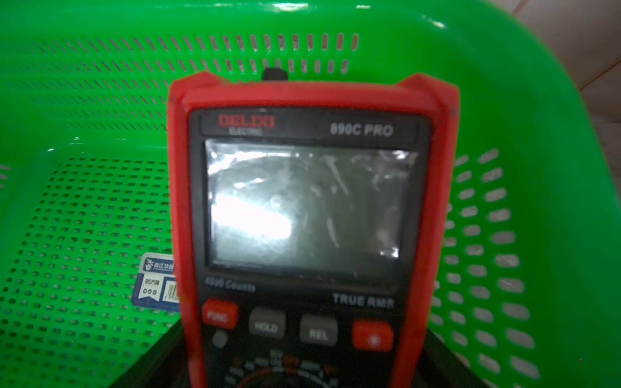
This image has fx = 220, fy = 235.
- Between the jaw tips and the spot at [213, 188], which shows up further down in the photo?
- the jaw tips
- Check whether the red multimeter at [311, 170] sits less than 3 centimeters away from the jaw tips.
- no
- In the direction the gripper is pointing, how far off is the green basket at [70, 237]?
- ~8.2 centimeters
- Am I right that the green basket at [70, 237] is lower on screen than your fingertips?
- no
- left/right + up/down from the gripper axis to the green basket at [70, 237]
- 19.3 centimeters left; 2.5 centimeters down
